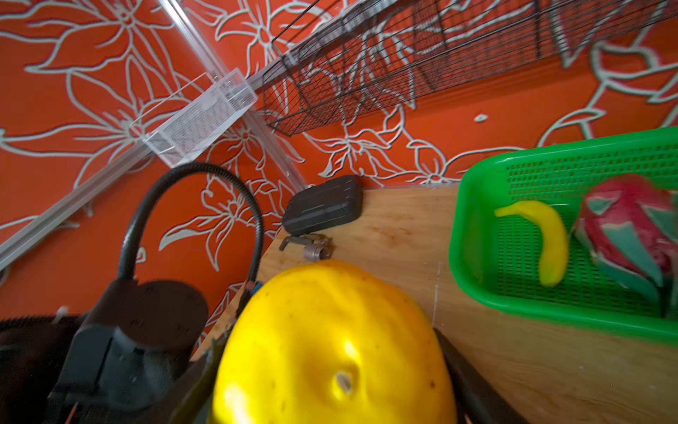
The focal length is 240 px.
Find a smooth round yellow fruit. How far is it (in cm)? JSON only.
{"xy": [333, 354], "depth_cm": 6.8}
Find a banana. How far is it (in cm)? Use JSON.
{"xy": [535, 211], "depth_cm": 39.0}
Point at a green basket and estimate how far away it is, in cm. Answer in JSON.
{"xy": [495, 246], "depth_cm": 42.0}
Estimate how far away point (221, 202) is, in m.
0.749
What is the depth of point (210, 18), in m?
0.611
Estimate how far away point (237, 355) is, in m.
0.071
